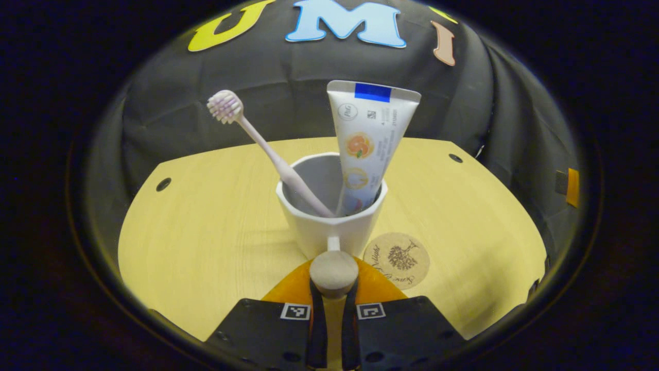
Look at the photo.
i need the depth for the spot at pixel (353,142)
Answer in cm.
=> approximately 9.7 centimetres
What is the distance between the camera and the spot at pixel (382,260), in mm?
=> approximately 187 millimetres
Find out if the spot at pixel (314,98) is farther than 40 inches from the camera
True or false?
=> false
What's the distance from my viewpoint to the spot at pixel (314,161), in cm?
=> approximately 16.4 centimetres
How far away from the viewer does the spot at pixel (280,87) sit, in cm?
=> approximately 39.0 centimetres
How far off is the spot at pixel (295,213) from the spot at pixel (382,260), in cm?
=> approximately 14.5 centimetres
